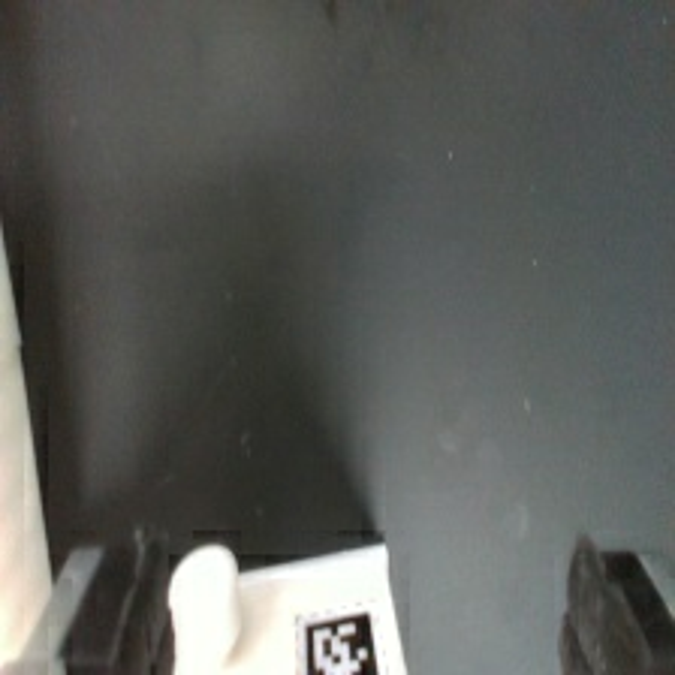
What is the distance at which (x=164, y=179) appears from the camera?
0.481 feet

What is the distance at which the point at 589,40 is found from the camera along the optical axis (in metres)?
0.152

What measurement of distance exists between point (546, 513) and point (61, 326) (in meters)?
0.169

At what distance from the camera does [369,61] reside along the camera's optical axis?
5.79 inches

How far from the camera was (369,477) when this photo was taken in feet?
0.548

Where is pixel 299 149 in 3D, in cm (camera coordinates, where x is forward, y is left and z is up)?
(14.9, 1.3, 3.2)

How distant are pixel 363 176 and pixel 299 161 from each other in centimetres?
2.0

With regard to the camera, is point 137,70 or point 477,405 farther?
point 477,405

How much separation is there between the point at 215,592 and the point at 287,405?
1.59 inches

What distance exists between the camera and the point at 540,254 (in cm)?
16.1

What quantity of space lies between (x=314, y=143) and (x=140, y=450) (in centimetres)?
8.1

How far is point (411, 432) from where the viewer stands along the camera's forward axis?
16.6 cm

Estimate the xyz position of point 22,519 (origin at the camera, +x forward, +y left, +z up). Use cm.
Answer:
(14.9, 10.0, -3.3)

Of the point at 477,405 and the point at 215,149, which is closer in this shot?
the point at 215,149

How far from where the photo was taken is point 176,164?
146mm

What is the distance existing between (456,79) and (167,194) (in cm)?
9.2

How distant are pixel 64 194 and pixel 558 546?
181 millimetres

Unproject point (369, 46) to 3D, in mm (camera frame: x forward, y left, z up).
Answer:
(147, -8, 49)

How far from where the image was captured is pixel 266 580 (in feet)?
0.537

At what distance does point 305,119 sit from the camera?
14.8cm
